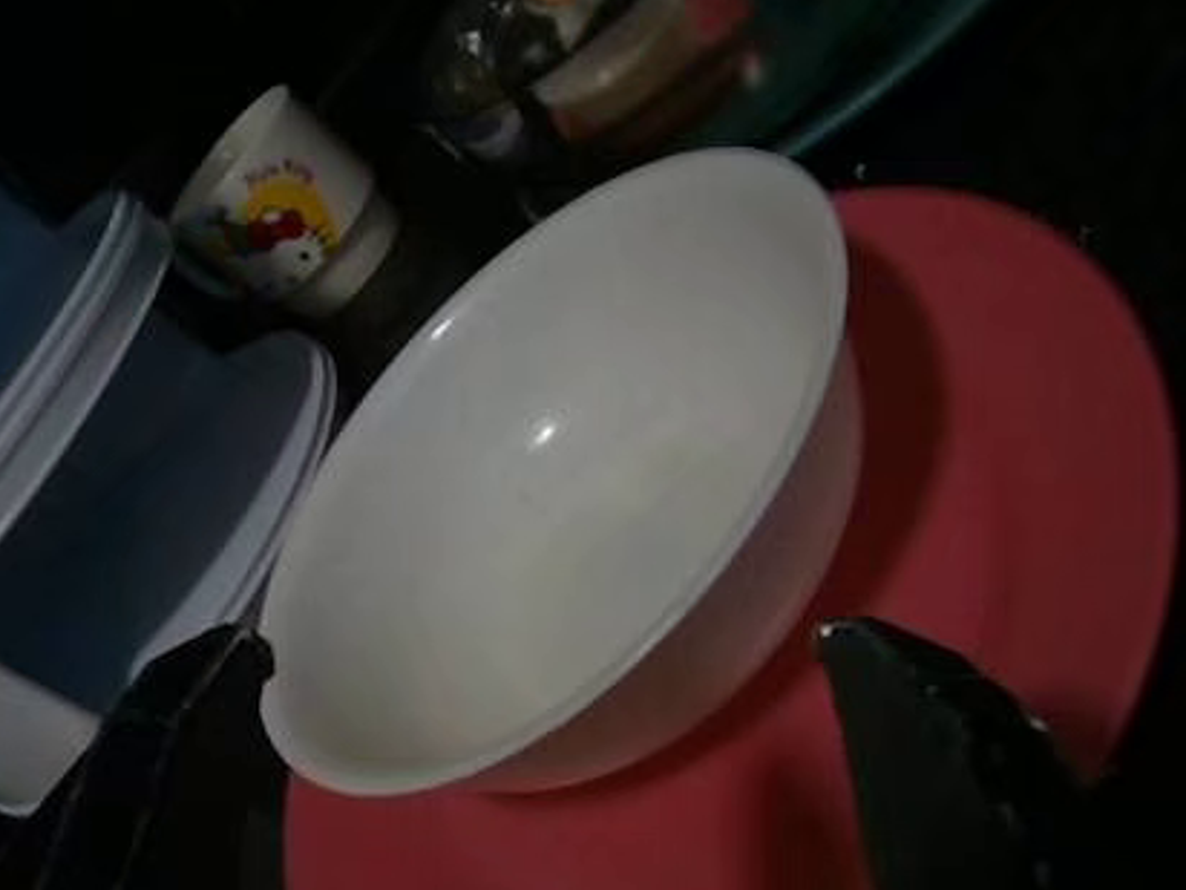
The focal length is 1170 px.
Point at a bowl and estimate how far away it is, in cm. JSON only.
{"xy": [571, 479], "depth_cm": 26.8}
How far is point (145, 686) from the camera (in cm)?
9.4
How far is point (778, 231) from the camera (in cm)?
21.4
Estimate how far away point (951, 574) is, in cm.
18.9
